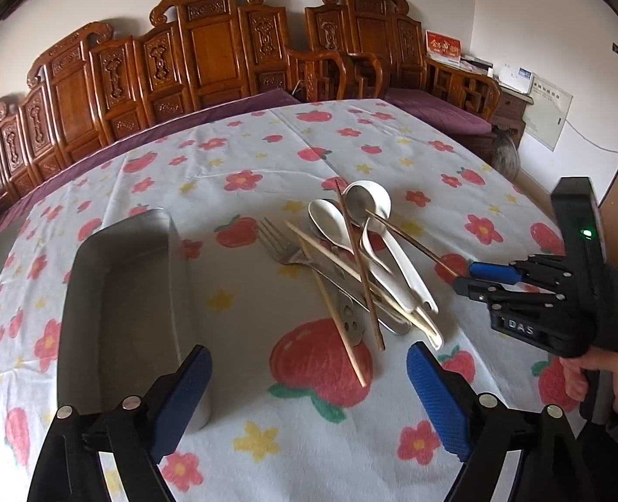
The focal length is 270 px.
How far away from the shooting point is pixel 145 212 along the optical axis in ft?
0.794

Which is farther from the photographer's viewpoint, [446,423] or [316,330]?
[316,330]

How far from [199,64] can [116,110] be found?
0.427 metres

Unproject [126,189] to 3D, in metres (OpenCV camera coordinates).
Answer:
(-0.315, -0.114, 0.380)

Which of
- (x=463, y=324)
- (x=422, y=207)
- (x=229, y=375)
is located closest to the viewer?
(x=229, y=375)

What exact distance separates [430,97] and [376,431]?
4.725 feet

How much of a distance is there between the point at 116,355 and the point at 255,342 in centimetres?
14.0

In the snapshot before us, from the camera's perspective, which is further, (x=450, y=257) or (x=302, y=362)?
(x=450, y=257)

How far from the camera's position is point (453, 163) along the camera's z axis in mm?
412

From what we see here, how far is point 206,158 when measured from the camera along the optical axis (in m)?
0.422

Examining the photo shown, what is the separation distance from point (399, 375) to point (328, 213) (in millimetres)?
179

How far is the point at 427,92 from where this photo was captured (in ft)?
3.953

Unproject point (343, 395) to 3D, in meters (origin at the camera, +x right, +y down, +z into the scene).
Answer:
(0.025, 0.106, 0.175)

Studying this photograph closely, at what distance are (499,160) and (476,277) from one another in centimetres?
161.3

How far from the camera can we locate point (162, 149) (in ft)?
1.576

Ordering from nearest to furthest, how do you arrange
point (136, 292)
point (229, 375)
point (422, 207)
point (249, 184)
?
point (229, 375) → point (136, 292) → point (422, 207) → point (249, 184)

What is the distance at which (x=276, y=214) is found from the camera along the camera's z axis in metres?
0.310

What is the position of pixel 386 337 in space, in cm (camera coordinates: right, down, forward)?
(6.4, 7.1, 20.6)

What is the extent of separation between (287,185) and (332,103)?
16.13 inches

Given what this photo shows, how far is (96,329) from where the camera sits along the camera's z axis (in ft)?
0.661

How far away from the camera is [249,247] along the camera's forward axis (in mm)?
277

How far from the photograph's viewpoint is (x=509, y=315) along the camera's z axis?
14.7 centimetres

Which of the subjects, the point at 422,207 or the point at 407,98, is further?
the point at 407,98
